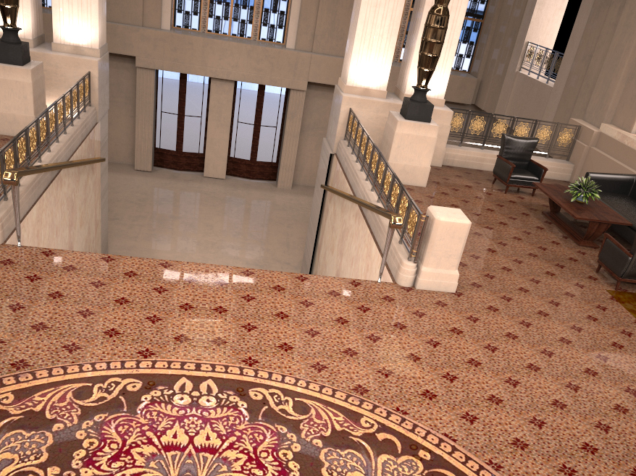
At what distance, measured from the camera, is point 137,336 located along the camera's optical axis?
5.14 m

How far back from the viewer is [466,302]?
22.1 feet

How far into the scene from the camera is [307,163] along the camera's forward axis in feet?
62.5

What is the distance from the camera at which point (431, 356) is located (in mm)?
5619

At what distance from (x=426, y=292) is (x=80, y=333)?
355 centimetres

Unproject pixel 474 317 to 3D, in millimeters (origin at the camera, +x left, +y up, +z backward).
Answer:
(-1578, -810, -6452)

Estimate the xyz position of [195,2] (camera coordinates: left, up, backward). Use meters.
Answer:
(3.19, 6.04, -17.41)

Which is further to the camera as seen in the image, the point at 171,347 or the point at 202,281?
the point at 202,281

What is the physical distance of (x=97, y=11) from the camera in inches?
410

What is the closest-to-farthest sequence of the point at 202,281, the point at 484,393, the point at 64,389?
the point at 64,389, the point at 484,393, the point at 202,281

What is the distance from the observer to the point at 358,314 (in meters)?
6.12

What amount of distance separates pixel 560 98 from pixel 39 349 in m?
12.3

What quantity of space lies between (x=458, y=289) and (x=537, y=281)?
1193 millimetres

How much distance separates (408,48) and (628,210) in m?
4.60

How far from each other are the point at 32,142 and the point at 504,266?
227 inches

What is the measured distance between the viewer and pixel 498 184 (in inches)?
444

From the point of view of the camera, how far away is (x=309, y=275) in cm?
673

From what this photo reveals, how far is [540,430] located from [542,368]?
38.8 inches

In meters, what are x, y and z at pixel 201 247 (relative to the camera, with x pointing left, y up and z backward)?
(2.56, -0.20, -14.10)

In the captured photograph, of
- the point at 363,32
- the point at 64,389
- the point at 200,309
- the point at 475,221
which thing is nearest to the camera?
the point at 64,389

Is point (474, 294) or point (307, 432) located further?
point (474, 294)

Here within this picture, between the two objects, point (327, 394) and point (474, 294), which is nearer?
point (327, 394)

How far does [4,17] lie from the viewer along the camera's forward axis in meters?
9.06
